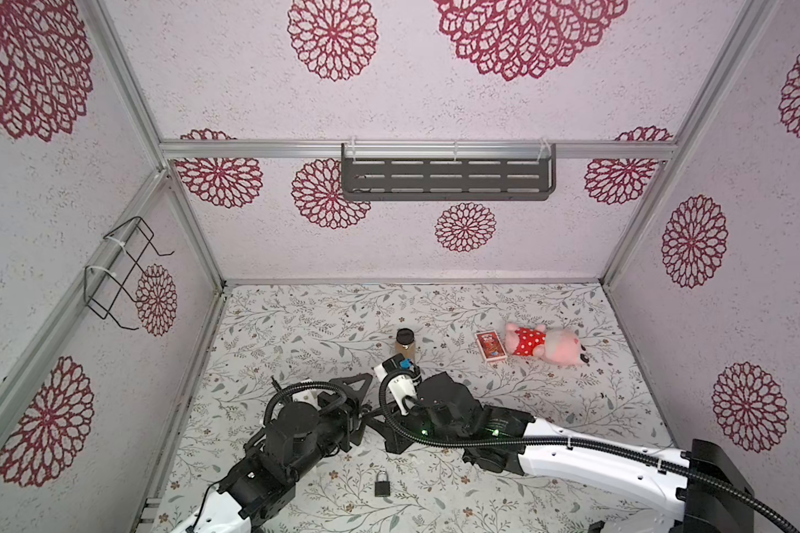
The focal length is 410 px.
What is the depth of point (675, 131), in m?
0.936
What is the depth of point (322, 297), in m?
1.200
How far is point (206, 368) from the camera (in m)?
1.053
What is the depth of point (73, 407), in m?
0.722
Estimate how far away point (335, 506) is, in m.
0.832
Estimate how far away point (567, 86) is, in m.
0.863
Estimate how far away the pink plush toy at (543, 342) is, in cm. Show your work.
Endpoints: (505, 335), (581, 349)
Real size ≈ 18.7 cm
Size in pixels = √((581 − 505)² + (349 − 335)²) = 77 px
Distance = focal length × real size ÷ size in pixels = 410 × 18.7 ÷ 77 = 99.6 cm
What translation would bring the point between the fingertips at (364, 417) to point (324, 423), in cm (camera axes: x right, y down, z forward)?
-5.9, -0.9, -7.8
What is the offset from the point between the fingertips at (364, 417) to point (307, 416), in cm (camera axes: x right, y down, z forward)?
-6.8, -3.9, -15.6
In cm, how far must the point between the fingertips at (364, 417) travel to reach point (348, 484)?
21.8
